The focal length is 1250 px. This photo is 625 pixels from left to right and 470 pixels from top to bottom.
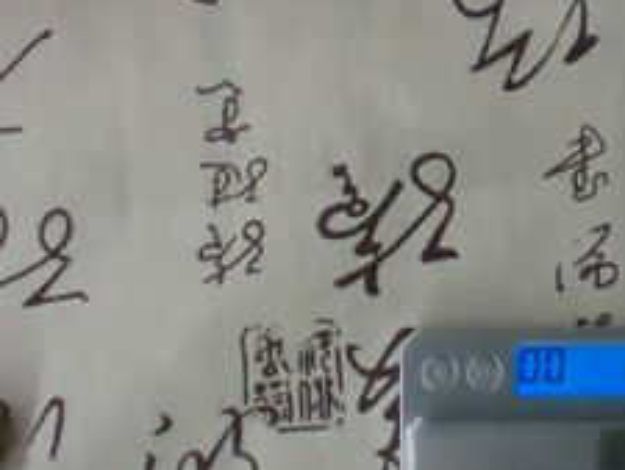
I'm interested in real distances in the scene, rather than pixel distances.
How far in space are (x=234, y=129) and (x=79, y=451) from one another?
97 mm

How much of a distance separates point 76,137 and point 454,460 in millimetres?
137

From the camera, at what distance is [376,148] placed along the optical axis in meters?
0.35

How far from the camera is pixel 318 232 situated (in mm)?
346

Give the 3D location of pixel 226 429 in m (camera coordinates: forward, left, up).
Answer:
(0.349, 0.023, -0.053)

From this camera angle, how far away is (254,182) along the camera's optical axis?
1.151ft

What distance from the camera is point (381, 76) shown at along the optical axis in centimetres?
34.9

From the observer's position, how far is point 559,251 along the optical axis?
13.48 inches

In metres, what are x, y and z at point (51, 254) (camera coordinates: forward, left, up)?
(0.355, 0.072, -0.005)

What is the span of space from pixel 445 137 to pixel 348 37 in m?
0.04

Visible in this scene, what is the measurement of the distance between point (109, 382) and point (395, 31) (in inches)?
4.91

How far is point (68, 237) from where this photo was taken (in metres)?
0.35

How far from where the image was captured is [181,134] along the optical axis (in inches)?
13.95

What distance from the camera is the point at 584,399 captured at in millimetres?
332

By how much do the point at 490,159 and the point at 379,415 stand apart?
0.08 meters

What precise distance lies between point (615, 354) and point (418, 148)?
78mm

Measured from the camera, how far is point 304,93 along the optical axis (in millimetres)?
351

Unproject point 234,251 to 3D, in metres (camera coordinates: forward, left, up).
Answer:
(0.349, 0.021, -0.005)
